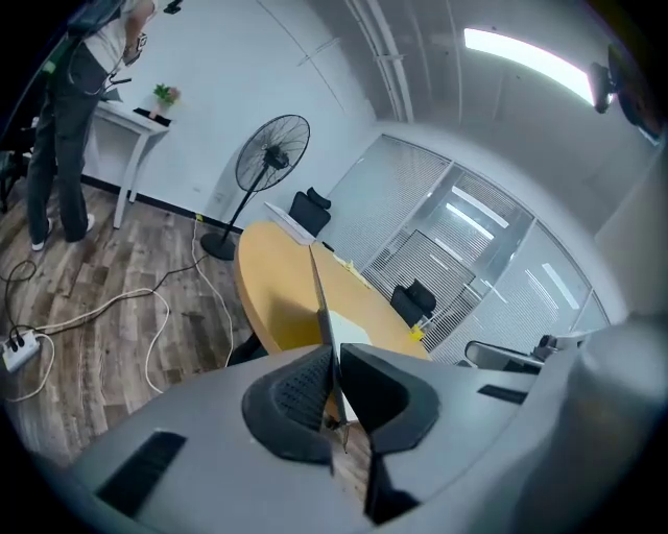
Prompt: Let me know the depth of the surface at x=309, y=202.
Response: 1.761 m.

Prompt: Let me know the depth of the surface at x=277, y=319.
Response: 0.224 m.

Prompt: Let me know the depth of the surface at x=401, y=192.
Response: 1.610 m.

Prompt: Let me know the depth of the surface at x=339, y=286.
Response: 0.584 m.

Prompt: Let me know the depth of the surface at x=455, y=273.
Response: 1.274 m.

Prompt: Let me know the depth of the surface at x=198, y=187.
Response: 1.210 m.

